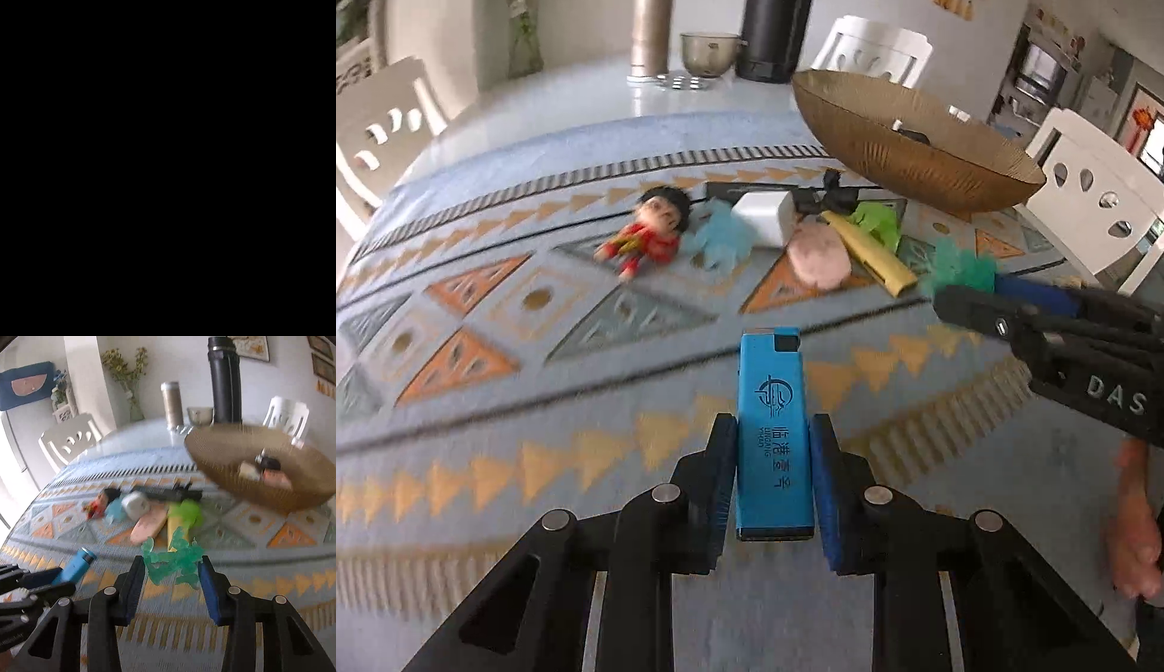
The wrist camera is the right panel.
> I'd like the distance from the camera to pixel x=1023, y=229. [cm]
30.4 centimetres, roughly.
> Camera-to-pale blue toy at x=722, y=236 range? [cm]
It's about 19.1 centimetres away.
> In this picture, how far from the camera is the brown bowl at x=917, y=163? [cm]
Roughly 21.1 centimetres.
